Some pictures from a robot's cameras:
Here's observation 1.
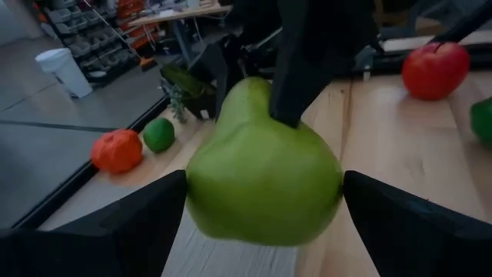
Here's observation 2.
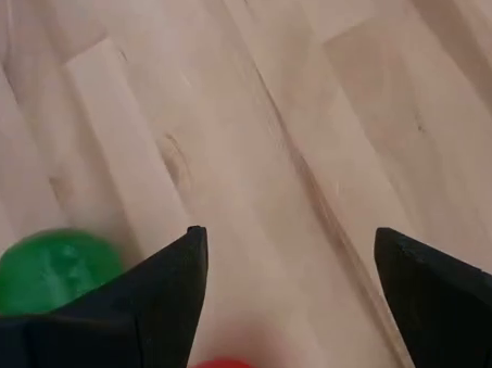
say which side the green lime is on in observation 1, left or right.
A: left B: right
A
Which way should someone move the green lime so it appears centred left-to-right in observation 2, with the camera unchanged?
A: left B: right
B
